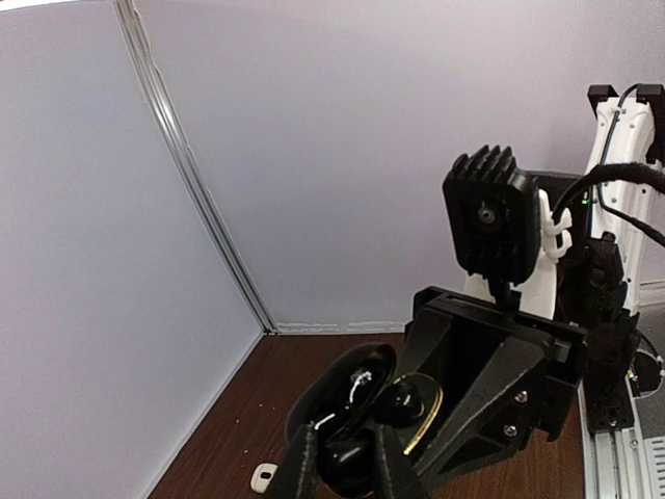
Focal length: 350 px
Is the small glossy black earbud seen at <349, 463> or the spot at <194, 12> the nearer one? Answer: The small glossy black earbud seen at <349, 463>
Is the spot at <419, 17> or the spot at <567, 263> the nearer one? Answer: The spot at <567, 263>
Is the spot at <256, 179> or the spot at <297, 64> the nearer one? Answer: The spot at <297, 64>
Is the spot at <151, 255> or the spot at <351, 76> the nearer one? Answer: The spot at <351, 76>
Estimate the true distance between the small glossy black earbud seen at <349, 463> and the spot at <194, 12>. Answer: ~80.1 cm
